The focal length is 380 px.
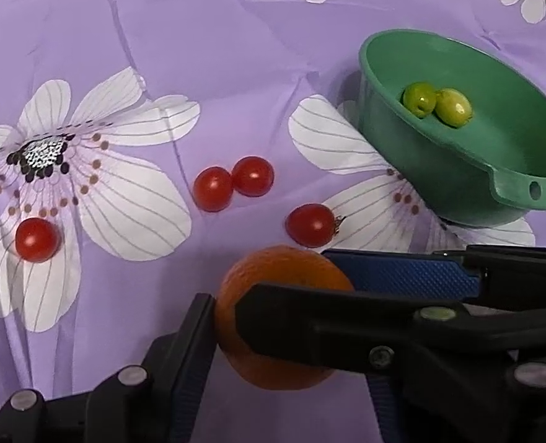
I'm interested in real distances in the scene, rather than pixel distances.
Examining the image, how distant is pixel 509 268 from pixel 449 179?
0.133m

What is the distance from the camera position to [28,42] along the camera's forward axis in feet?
1.145

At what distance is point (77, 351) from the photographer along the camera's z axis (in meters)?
0.183

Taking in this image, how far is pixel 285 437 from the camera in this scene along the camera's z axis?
0.566ft

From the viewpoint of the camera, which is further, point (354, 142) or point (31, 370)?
point (354, 142)

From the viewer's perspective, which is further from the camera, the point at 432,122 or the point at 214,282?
the point at 432,122

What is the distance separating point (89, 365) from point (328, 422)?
0.430 ft

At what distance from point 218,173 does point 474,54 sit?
0.955ft

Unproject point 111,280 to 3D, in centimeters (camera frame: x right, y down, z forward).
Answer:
(-9.8, 3.6, 21.4)

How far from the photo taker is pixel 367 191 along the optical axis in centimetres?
25.4

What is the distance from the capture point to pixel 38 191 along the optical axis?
0.735 feet

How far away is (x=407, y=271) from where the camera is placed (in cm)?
12.2

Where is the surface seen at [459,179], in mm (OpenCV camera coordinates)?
(119, -26, 222)

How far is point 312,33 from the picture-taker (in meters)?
0.420

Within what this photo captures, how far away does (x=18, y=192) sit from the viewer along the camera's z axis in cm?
21.9

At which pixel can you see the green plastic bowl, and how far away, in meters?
(526, 181), 0.198 meters

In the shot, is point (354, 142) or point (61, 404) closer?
point (61, 404)

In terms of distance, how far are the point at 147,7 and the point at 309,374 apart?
1.609 feet
